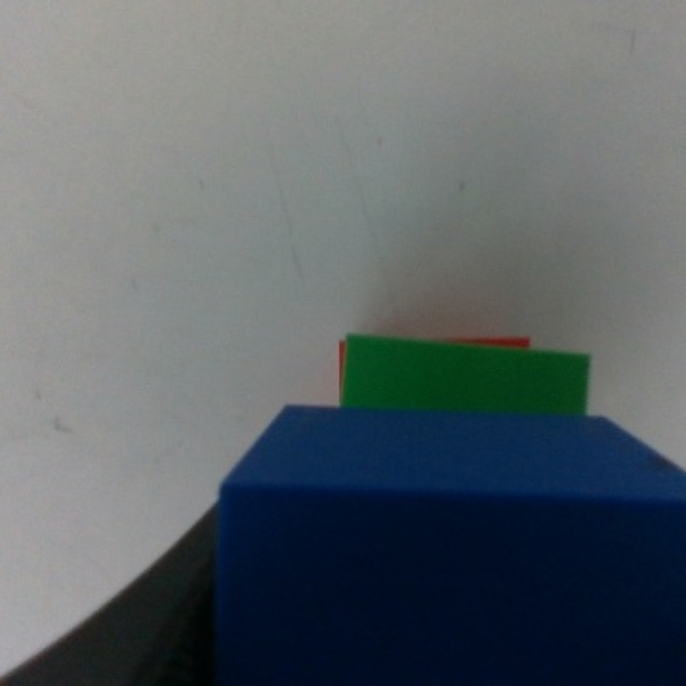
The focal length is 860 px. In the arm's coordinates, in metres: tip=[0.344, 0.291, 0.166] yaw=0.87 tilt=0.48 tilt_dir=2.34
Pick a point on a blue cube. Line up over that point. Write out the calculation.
Blue cube: at (473, 555)
Where the gripper would land: (437, 579)
Error right in the image: about 0.002 m
Error up in the image: about 0.006 m
Image right, in the arm's axes = (cos(yaw), sin(yaw)) = (cos(0.87), sin(0.87)) = (0.645, 0.764)
Image up, in the arm's axes = (-sin(yaw), cos(yaw)) = (-0.764, 0.645)
Move = error right * image right + error up * image up = 0.002 * (0.645, 0.764) + 0.006 * (-0.764, 0.645) = (-0.003, 0.005) m
Goal = tip + move = (0.344, 0.291) + (-0.003, 0.005) = (0.341, 0.296) m
Length of the move = sqrt((-0.003)^2 + 0.005^2) = 0.006 m
Lined up already (within 0.02 m)? 0.006 < 0.02, so yes
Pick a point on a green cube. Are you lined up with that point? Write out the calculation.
Green cube: at (464, 374)
Where the gripper would land: (437, 579)
Error right in the image: about 0.011 m
Error up in the image: about 0.034 m
Image right, in the arm's axes = (cos(yaw), sin(yaw)) = (cos(0.87), sin(0.87)) = (0.645, 0.764)
Image up, in the arm's axes = (-sin(yaw), cos(yaw)) = (-0.764, 0.645)
Move = error right * image right + error up * image up = 0.011 * (0.645, 0.764) + 0.034 * (-0.764, 0.645) = (-0.019, 0.030) m
Goal = tip + move = (0.344, 0.291) + (-0.019, 0.030) = (0.325, 0.321) m
Length of the move = sqrt((-0.019)^2 + 0.030^2) = 0.036 m
Lined up (within 0.02 m)? 0.036 >= 0.02, so no
